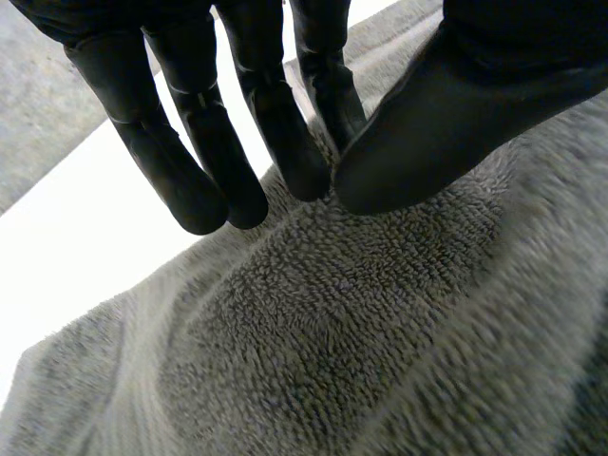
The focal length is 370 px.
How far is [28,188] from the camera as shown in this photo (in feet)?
1.571

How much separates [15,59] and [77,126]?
0.098m

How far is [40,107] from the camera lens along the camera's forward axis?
0.485 metres

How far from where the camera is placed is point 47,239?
12.60 inches

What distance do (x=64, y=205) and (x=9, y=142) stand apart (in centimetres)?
18.6

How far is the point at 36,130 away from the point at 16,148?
34 mm

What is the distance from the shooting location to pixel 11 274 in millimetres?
304

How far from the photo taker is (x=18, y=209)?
430 mm

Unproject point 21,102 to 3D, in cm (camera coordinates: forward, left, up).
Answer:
(46.9, 36.0, 16.4)

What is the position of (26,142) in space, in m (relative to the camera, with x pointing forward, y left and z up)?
(0.475, 0.358, 0.115)

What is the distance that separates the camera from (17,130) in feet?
1.532

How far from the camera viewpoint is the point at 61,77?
0.502 m

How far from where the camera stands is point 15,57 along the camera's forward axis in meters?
0.462
